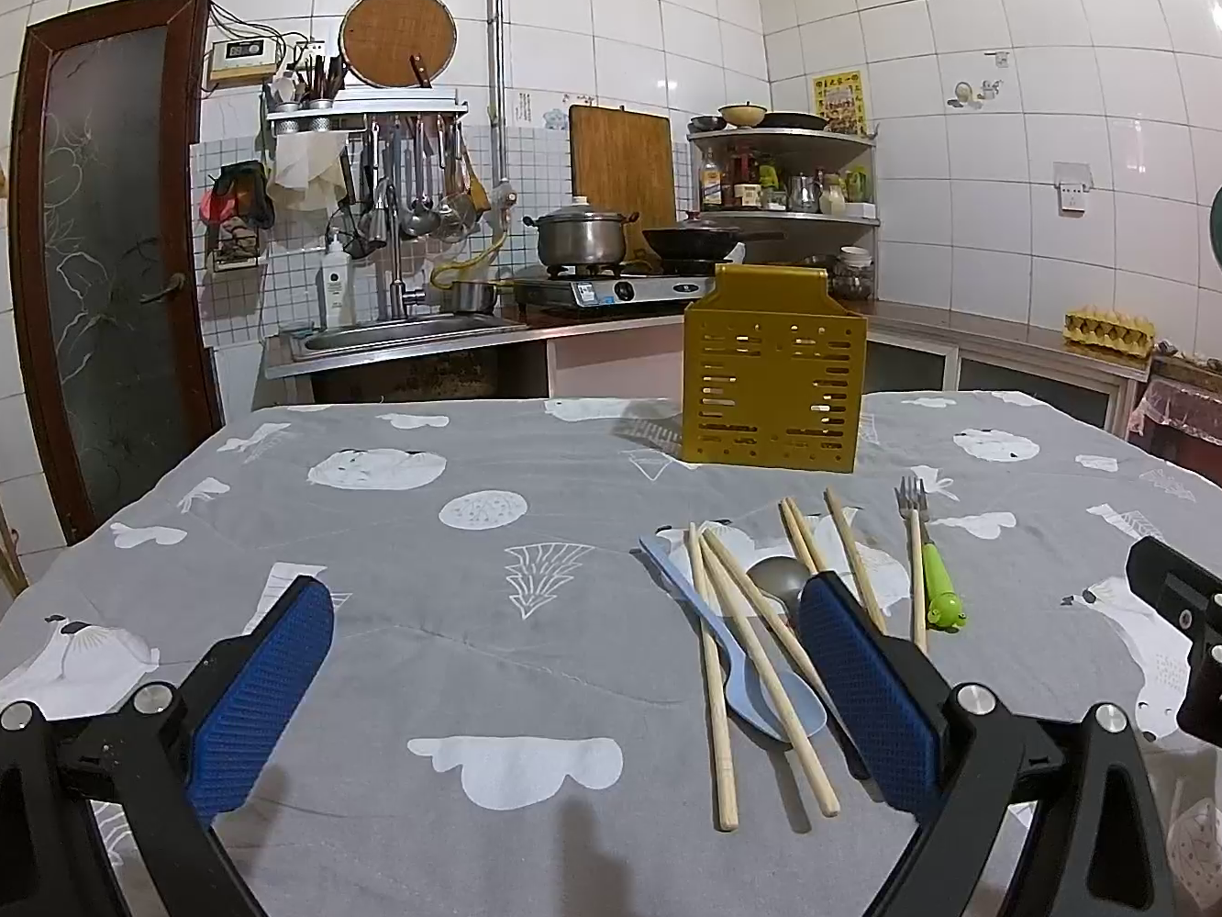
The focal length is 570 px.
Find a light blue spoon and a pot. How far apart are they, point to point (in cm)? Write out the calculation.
Light blue spoon: pixel (749, 682), depth ≈ 21.6 cm
Pot: pixel (582, 238), depth ≈ 145.8 cm
Offset across the image ≈ 60.2 cm
Depth offset = 145.8 − 21.6 = 124.2 cm
Total distance = √(offset across the image² + depth offset²) = √(60.2² + 124.2²) = 138.0 cm
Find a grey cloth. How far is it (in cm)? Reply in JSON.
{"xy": [472, 573], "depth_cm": 31.5}
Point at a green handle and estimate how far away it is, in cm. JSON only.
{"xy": [942, 587], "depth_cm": 24.9}
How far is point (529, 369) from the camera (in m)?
1.331
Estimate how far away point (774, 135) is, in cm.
180.8
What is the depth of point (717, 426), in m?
0.460
